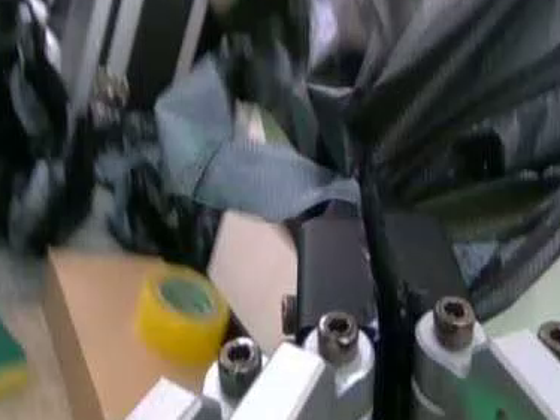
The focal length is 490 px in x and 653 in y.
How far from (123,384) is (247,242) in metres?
0.287

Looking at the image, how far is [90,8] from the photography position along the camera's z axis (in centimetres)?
105.3

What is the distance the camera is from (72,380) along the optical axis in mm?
580

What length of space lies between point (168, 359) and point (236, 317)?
19.0cm

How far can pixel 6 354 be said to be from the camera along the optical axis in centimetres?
56.4

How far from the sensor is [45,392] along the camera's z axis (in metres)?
0.574

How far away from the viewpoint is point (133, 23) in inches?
43.45

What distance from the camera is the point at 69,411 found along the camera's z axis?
22.36 inches

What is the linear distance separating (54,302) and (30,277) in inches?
3.34

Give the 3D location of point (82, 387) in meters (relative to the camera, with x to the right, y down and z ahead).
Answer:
(-0.220, 0.149, 0.557)

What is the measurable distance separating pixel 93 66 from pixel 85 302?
566mm

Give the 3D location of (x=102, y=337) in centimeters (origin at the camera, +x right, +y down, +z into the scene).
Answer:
(-21.4, 11.5, 59.8)

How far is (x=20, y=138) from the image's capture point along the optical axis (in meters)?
0.800

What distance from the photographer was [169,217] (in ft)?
3.081

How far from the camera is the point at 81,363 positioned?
566 millimetres

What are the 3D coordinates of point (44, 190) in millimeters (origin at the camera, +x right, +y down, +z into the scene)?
(-331, -20, 697)
